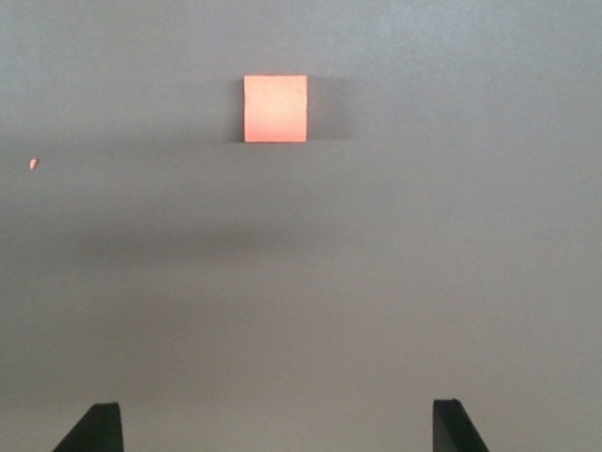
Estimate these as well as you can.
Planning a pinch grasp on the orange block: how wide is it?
58 millimeters
